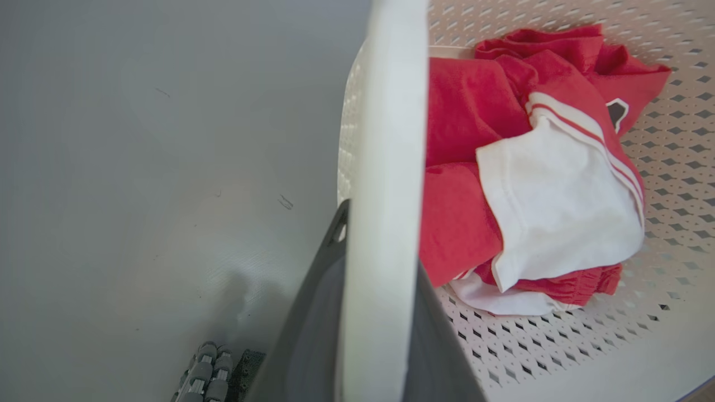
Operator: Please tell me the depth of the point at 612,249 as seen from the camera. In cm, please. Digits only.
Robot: 18.1
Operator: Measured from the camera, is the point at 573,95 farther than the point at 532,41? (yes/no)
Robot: no
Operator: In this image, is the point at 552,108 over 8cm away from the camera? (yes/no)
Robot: yes
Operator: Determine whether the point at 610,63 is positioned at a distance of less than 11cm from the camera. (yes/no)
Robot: no
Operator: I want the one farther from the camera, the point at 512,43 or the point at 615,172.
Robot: point at 512,43
